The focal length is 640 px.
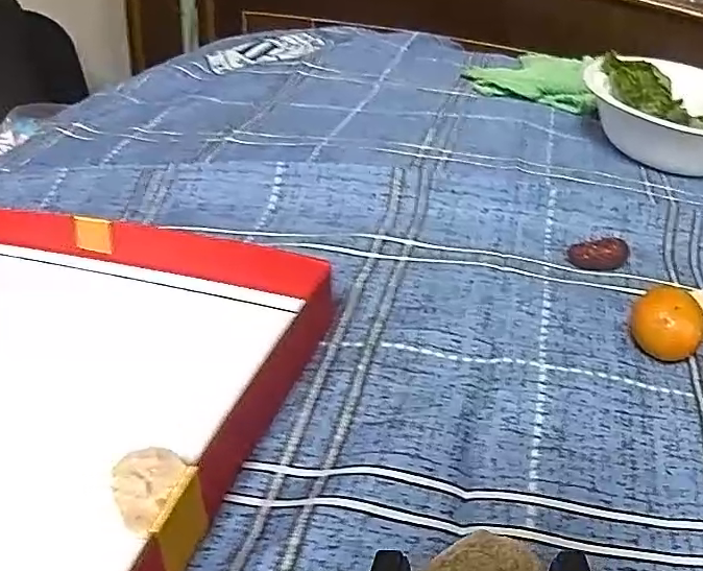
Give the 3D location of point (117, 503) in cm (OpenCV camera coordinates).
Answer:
(-7.4, 6.3, 18.1)

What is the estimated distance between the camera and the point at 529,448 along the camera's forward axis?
21.4cm

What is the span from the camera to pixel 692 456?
20.6cm

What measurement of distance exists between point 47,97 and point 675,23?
1.125m

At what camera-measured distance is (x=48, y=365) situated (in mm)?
256

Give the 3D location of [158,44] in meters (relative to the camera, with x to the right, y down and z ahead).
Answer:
(-0.466, -0.576, 1.398)

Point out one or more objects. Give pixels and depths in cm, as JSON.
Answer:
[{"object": "blue checked worktop", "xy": [482, 400], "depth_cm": 23.5}, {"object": "red tray", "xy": [255, 400], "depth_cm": 21.2}]

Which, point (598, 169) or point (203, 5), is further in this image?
point (203, 5)

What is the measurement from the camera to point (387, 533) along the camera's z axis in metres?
0.185

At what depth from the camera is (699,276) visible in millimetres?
312

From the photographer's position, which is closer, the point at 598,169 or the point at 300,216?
the point at 300,216

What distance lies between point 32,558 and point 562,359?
21.4 cm

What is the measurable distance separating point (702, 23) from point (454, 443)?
2.430 ft

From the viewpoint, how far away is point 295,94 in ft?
1.776

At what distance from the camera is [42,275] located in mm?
316

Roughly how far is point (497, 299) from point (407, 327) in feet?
0.148

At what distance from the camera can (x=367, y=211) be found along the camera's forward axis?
36.0 cm
